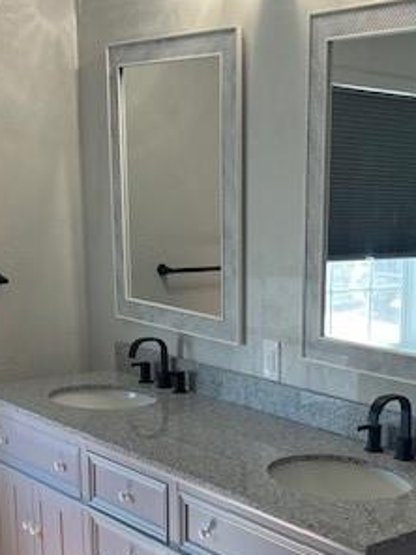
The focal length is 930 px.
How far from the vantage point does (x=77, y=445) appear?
259 cm

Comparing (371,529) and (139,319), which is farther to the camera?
(139,319)

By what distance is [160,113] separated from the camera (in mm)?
3087

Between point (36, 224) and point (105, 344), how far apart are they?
49 cm

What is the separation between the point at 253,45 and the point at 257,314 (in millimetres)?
748

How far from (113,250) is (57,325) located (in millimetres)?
378

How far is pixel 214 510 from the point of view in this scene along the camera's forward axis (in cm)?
210

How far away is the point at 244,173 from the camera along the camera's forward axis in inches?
108

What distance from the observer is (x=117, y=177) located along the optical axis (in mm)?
3299

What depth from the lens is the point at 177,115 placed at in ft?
9.87

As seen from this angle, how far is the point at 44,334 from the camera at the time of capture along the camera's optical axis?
3.46 metres

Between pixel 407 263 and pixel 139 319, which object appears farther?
pixel 139 319

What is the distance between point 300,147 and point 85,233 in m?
1.21

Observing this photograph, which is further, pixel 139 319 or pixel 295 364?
pixel 139 319

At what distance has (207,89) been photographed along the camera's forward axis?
288 cm

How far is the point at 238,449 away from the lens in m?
2.37

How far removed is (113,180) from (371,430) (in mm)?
1453

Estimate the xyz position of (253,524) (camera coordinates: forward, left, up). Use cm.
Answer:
(198, -10, -53)

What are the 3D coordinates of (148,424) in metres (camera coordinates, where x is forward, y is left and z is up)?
(2.63, 0.17, -0.41)

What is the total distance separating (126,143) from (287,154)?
816 mm

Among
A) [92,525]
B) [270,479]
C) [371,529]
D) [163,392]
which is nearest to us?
[371,529]

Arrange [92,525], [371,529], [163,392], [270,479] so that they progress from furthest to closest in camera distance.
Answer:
[163,392] → [92,525] → [270,479] → [371,529]

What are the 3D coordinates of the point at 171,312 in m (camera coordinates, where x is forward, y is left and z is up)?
(3.10, 0.12, -0.12)
